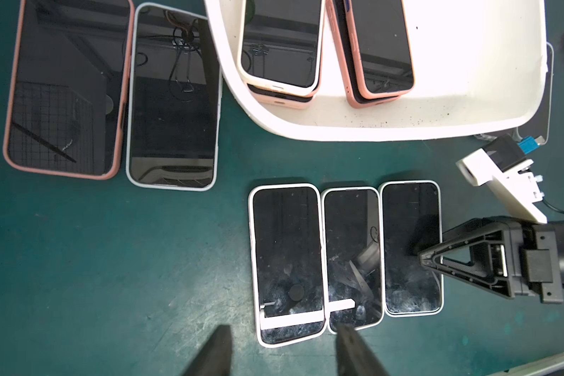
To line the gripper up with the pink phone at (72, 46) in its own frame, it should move 0.174 meters to the left and 0.108 meters up.
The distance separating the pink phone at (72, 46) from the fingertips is 0.264 meters.
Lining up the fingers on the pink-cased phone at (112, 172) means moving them 0.146 meters to the left and 0.019 meters up.
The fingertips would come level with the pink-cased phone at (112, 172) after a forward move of 0.130 meters.
